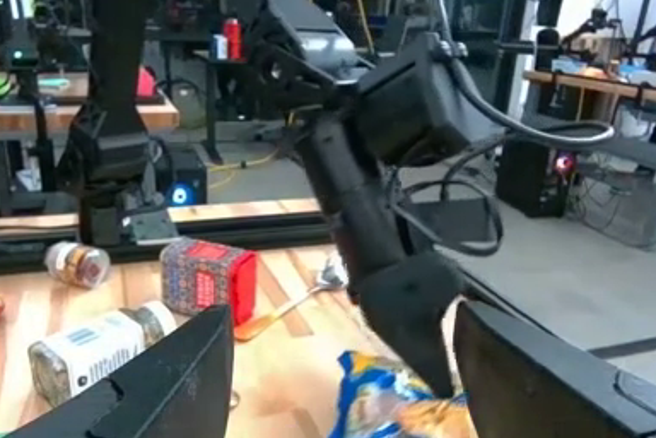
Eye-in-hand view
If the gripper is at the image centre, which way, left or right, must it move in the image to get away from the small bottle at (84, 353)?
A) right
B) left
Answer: A
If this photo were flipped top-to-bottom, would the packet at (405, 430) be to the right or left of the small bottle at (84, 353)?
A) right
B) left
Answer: A
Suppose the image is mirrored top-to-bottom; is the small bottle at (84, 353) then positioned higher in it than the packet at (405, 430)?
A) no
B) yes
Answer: A
